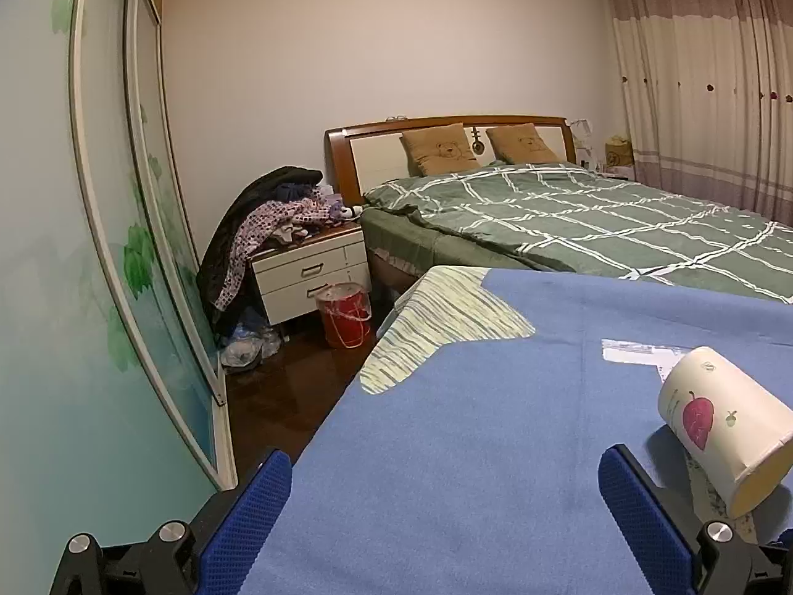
Operator: How far off is the bed @ (597,219) from whoever took this picture? No need to be exact.
Robot: ~1.4 m.
Operator: Let me know the depth of the red bucket @ (344,313). No need to be exact.
Robot: ~1.8 m.
Operator: Need the closer of the cup @ (734,429) and the nightstand @ (309,273) to the camera.
Robot: The cup.
